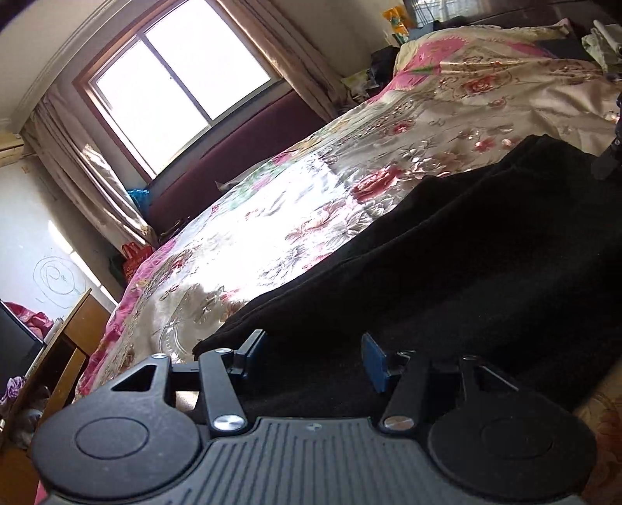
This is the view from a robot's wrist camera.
Query: At which pixel can you see the floral bedspread, and how far away, in m? Not visible? Then just say absent.
Result: column 311, row 217, 0.46m
Query: If I'm looking through this camera, how far away is the dark red headboard seen at column 248, row 155? Answer in a sentence. Not visible? Then just say absent.
Result: That's 2.03m.
Query: Order point column 224, row 141 and point column 274, row 273 by distance to the camera: which is closest? Tell me briefly.
Result: point column 274, row 273
Query: What distance separates point column 186, row 119 from the camera? Tell me briefly.
Result: Roughly 2.03m from the viewpoint.
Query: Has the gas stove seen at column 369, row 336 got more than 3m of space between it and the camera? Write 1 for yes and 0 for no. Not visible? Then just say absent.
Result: absent
